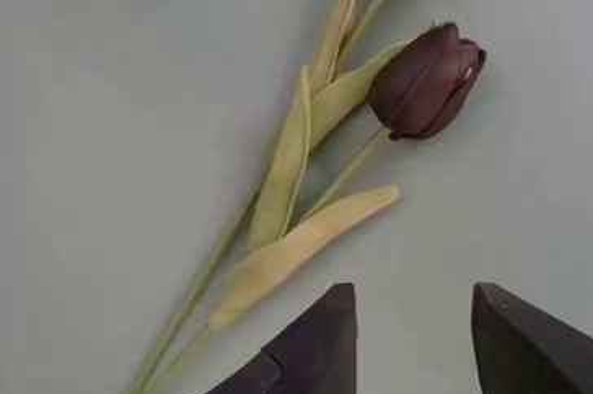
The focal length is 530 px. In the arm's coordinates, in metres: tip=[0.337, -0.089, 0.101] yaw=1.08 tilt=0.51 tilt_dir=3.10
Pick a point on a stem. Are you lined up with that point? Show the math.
Stem: at (382, 139)
Going straight down, the gripper lands at: (464, 286)
Error right in the image ~ -0.031 m
Error up in the image ~ 0.060 m
Image right, in the arm's axes = (cos(yaw), sin(yaw)) = (cos(1.08), sin(1.08)) = (0.471, 0.882)
Image up, in the arm's axes = (-sin(yaw), cos(yaw)) = (-0.882, 0.471)
Move = error right * image right + error up * image up = -0.031 * (0.471, 0.882) + 0.060 * (-0.882, 0.471) = (-0.068, 0.001) m
New position = tip + move = (0.337, -0.089) + (-0.068, 0.001) = (0.269, -0.088) m
Distance to move = sqrt((-0.068)**2 + 0.001**2) = 0.068 m
Lined up (within 0.02 m)? 0.068 >= 0.02, so no
